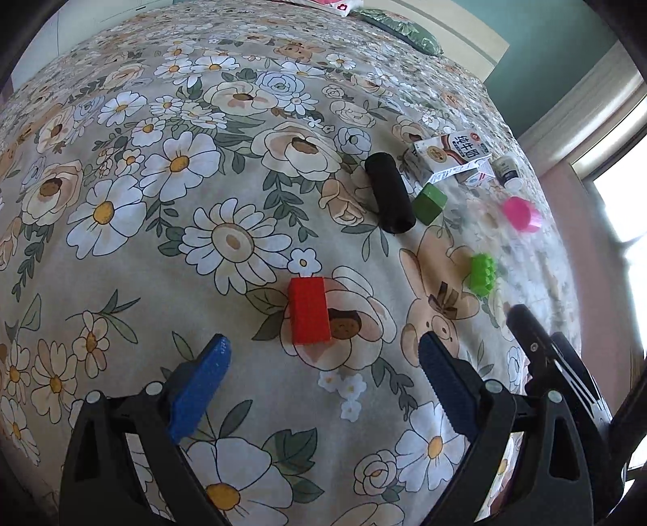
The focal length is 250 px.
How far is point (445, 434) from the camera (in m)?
0.150
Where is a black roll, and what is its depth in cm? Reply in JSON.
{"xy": [390, 192], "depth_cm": 21.8}
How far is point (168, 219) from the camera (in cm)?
15.3
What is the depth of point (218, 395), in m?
0.118
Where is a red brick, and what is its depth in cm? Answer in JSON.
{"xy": [309, 310], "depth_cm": 14.4}
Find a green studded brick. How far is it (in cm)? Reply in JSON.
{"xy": [483, 273], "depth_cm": 21.9}
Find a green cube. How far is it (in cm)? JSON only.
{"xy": [430, 202], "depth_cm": 23.0}
